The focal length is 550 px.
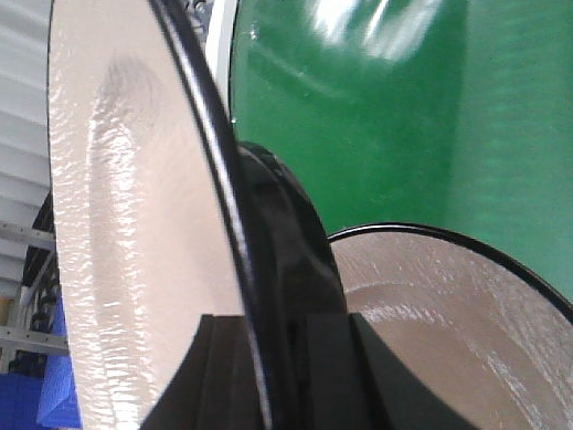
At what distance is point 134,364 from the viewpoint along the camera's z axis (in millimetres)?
224

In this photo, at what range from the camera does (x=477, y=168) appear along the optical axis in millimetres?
593

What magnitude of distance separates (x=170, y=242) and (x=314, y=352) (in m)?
0.116

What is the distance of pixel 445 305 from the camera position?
233 millimetres

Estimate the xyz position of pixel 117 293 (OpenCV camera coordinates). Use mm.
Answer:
(-71, 33, 227)

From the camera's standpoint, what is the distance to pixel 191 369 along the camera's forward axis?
92 millimetres

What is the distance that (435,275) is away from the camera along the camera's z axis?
0.231 m

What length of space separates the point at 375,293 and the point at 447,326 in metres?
0.034

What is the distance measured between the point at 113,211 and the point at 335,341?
14.7 cm

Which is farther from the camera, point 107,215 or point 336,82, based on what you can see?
point 336,82

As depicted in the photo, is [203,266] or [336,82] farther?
[336,82]

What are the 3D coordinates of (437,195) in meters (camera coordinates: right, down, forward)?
(0.171, -0.023, 0.622)

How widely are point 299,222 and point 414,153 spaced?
0.560 m

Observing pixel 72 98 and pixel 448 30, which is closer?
pixel 72 98

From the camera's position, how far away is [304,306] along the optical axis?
103mm

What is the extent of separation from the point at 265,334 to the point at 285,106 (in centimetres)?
79.8

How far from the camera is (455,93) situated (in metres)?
0.637

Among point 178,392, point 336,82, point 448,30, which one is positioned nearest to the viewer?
point 178,392

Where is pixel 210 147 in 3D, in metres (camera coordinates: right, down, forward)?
(-0.014, -0.012, 0.098)

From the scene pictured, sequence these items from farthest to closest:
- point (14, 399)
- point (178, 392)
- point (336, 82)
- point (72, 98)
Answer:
point (14, 399) > point (336, 82) > point (72, 98) > point (178, 392)

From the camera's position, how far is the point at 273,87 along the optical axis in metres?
0.894

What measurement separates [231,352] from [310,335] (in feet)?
0.046

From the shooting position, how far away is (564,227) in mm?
505
